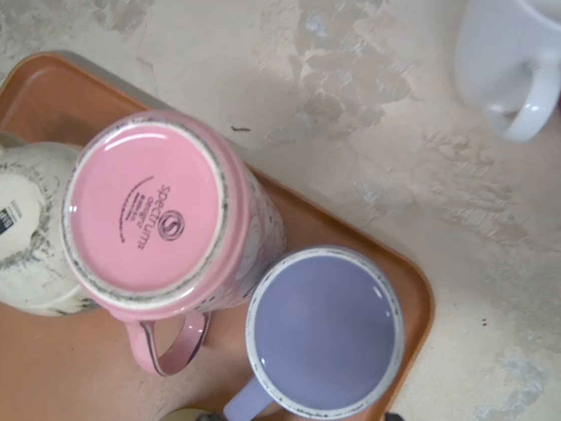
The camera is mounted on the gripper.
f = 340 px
(1) In the frame, is the pink mug located at (x=172, y=221) to the right or to the left of the purple mug located at (x=326, y=324)?
Solution: left
(2) The purple mug located at (x=326, y=324) wider than 4 cm? (yes/no)
Solution: yes
(3) Is the pink mug located at (x=172, y=221) down or up from the purple mug located at (x=326, y=324) as it appears in the image?
Solution: up
